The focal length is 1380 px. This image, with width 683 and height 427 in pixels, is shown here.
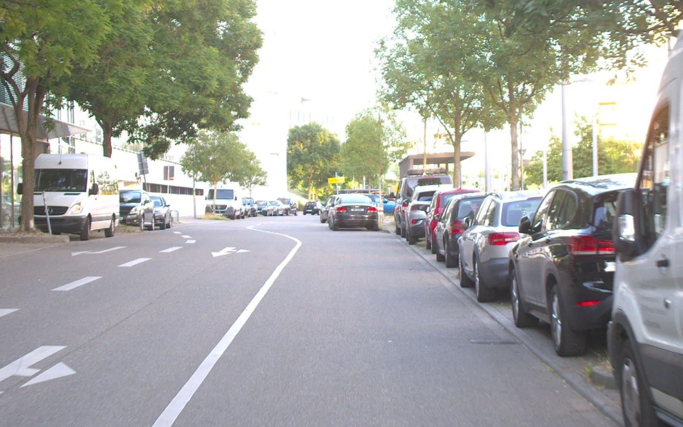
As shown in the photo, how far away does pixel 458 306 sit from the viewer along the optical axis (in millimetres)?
18252

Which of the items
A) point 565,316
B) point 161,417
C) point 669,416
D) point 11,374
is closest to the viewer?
point 669,416

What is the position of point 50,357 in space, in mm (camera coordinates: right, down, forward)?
(-2670, 1308, 12647)

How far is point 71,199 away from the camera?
129 feet

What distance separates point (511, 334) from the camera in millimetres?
14926

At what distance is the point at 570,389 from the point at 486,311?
6660 mm

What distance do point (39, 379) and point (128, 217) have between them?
33.8 metres

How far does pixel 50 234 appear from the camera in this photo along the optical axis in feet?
119

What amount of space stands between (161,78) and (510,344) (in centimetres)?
2333

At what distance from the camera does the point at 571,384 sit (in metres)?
11.3

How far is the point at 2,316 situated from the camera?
54.2 ft

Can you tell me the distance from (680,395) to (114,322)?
9994 millimetres

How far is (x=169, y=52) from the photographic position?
122 feet

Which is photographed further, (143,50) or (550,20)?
(143,50)

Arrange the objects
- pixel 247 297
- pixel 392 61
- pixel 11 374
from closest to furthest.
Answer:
pixel 11 374 → pixel 247 297 → pixel 392 61

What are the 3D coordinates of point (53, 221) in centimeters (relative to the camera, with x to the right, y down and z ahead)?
(-814, 22, 3896)

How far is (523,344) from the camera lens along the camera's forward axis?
1404 centimetres

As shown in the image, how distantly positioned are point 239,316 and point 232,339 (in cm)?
244

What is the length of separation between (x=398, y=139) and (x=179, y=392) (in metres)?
65.4

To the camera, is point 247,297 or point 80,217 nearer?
point 247,297

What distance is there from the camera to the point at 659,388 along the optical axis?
742 centimetres

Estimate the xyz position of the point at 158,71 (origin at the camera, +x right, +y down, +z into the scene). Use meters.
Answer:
(-4.73, -3.66, 35.65)

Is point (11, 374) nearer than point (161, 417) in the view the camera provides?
No
